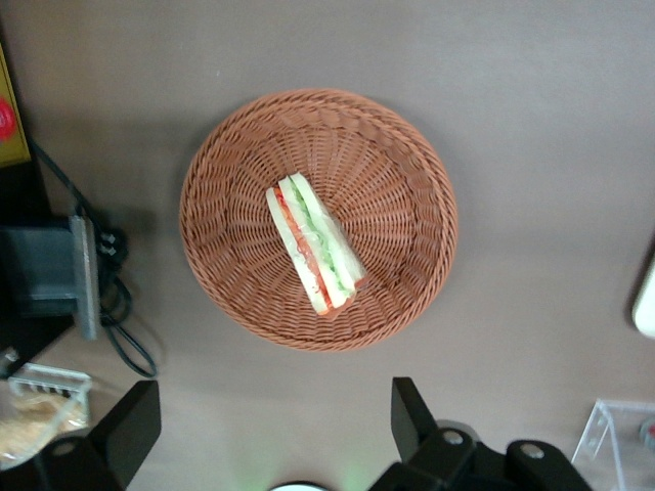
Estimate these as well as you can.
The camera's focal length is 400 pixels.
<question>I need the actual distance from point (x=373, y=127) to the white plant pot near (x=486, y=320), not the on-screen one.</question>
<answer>No white plant pot in view, so I can't say.</answer>
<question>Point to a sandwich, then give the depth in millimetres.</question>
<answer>(x=312, y=243), 383 mm</answer>
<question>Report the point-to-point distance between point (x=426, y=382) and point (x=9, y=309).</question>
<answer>512 mm</answer>
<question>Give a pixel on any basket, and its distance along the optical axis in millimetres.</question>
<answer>(x=409, y=184), 430 mm</answer>
